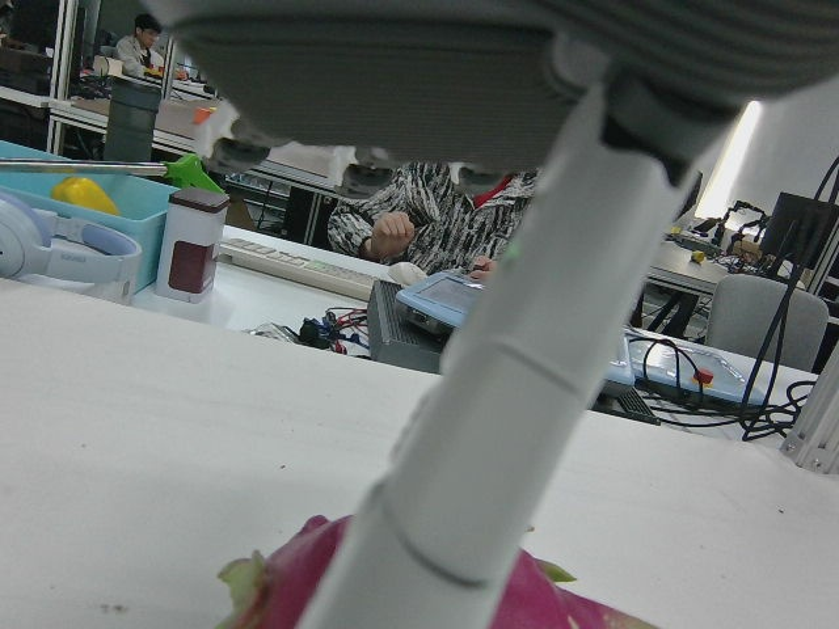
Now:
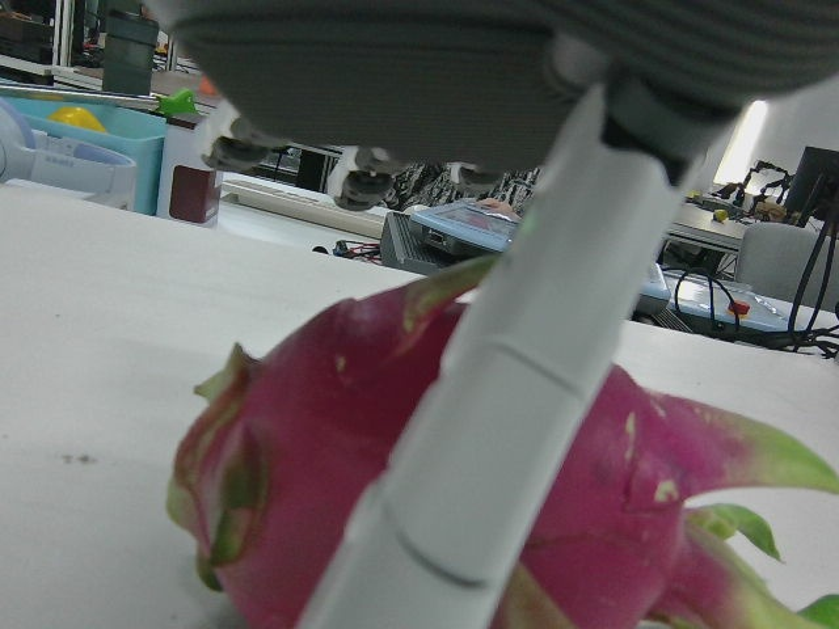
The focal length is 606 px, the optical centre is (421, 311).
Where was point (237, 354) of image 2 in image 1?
[257, 563]
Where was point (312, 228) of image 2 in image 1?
[302, 291]
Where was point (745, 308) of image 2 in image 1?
[708, 377]
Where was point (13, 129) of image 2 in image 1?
[30, 228]
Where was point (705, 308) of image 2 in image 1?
[672, 376]
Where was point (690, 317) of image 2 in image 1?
[657, 385]
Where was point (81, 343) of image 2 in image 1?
[106, 477]
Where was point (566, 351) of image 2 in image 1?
moved
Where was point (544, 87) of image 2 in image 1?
on the gripper
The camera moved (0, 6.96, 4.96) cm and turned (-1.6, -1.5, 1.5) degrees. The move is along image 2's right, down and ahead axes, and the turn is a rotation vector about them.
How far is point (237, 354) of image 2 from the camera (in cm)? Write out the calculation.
Match in image 1: (257, 563)
Lens distortion: small
With the camera's turn undone = (257, 563) rotated by (1.6, 1.5, -1.5) degrees = (282, 546)
Shift in y = 546 - 354 = 192 px
Pixels from centre = 546 - 311 = 235 px
Depth = (focal length · move down - pixels from centre · move ahead) / shift = (606 · 6.96 - 235 · 4.96) / 192 = (4217.76 - 1165.6) / 192 = 3052.16 / 192 = 15.9 cm
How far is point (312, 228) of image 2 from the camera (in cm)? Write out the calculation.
Match in image 1: (302, 291)
Lens distortion: small
With the camera's turn undone = (302, 291) rotated by (1.6, 1.5, -1.5) degrees = (318, 277)
Shift in y = 277 - 228 = 49 px
Pixels from centre = 277 - 311 = -34 px
Depth = (focal length · move down - pixels from centre · move ahead) / shift = (606 · 6.96 - (-34) · 4.96) / 49 = (4217.76 - (-168.64)) / 49 = 4386.4 / 49 = 89.5 cm
